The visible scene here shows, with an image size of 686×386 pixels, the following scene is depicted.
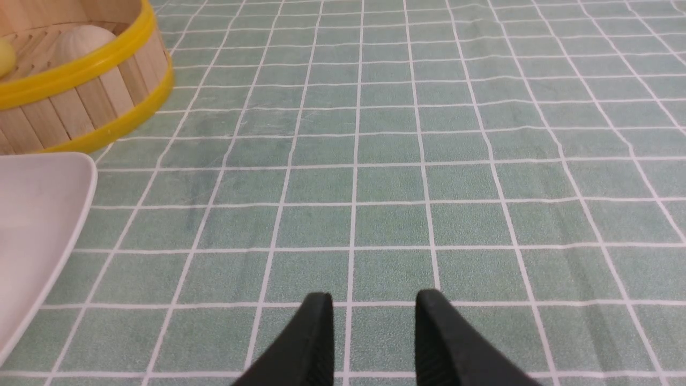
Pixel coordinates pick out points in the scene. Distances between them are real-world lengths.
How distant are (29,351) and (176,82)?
28.9 centimetres

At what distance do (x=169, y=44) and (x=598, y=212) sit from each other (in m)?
0.461

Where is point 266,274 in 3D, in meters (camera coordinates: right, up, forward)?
(-0.051, -0.043, 0.285)

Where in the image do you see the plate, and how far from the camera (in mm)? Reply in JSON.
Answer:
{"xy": [37, 214], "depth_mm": 319}

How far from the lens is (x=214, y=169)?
363mm

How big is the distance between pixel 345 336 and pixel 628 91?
12.68 inches

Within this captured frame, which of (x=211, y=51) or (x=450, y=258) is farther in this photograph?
(x=211, y=51)

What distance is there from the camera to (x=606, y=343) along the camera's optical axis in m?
0.237

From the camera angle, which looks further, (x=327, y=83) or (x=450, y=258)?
(x=327, y=83)

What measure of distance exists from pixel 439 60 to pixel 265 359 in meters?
0.431

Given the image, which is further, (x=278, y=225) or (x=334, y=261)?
(x=278, y=225)

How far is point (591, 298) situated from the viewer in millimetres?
257

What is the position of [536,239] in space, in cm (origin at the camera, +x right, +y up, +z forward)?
(10.9, -2.3, 29.0)

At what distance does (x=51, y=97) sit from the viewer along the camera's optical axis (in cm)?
35.1

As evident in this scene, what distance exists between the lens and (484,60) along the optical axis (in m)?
0.464

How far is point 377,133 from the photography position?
15.17 inches

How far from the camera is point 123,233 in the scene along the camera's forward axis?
1.043 feet

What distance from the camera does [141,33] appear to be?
15.67 inches
